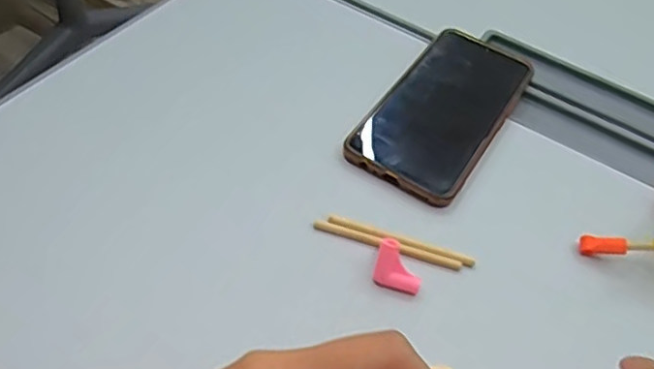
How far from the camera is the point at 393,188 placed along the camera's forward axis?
1.229 ft

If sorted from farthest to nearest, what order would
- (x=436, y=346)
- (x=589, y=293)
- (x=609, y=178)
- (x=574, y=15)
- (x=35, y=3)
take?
(x=35, y=3) > (x=574, y=15) > (x=609, y=178) > (x=589, y=293) > (x=436, y=346)

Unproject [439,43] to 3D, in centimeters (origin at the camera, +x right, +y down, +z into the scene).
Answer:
(8.5, -10.7, 46.4)

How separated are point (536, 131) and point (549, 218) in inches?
3.13

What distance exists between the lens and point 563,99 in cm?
45.1

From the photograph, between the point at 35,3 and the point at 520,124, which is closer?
the point at 520,124

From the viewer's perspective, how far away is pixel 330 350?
217 millimetres

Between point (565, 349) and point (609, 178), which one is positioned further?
point (609, 178)

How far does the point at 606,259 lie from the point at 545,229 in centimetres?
3.8

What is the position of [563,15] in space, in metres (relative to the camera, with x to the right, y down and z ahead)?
(0.253, -0.181, 0.657)

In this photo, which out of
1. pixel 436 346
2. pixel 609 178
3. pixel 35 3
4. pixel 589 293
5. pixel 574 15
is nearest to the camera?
pixel 436 346

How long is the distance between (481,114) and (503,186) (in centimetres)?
5.5

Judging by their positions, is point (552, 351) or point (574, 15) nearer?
point (552, 351)

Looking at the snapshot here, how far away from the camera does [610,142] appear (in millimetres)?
434

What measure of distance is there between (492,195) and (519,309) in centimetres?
7.8

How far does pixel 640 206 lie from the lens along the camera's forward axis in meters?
0.393

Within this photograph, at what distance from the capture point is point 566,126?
43.7 cm

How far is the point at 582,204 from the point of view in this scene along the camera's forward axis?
38.7 cm

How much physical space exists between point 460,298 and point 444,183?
0.246ft

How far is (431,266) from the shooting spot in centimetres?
33.8

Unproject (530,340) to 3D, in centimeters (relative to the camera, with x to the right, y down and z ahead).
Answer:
(10.8, 8.2, 32.4)

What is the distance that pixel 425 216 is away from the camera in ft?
1.198

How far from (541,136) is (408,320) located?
0.184 m
